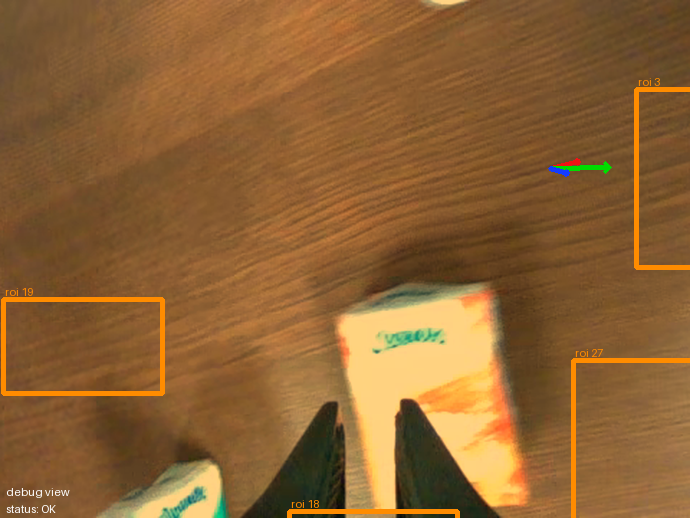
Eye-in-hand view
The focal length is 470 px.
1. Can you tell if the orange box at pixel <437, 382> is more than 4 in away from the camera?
Yes
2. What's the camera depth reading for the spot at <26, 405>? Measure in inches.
Roughly 9.9 in
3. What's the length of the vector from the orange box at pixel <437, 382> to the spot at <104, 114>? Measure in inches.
Roughly 7.4 in
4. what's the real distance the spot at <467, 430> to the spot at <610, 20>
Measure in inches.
Roughly 5.8 in
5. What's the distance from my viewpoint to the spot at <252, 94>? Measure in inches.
Roughly 7.8 in
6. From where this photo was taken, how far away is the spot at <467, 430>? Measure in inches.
Roughly 6.1 in
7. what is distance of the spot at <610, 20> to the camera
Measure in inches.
Roughly 6.1 in
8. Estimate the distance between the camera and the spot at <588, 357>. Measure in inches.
Roughly 6.6 in
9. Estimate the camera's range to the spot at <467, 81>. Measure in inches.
Roughly 6.7 in
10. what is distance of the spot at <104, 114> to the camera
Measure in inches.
Roughly 8.7 in
